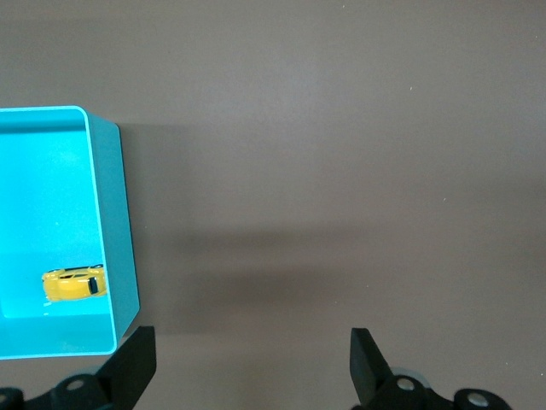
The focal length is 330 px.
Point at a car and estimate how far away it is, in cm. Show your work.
Pixel: (74, 284)
Edges: (73, 269), (76, 300)
Size in pixels = sqrt((76 - 73)**2 + (300 - 269)**2) = 31 px
Actual size ~ 4.9 cm
Depth = focal length * actual size / size in pixels = 330 * 4.9 / 31 = 52.2 cm
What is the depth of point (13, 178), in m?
0.50
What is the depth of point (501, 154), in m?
0.50
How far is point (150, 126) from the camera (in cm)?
49.0
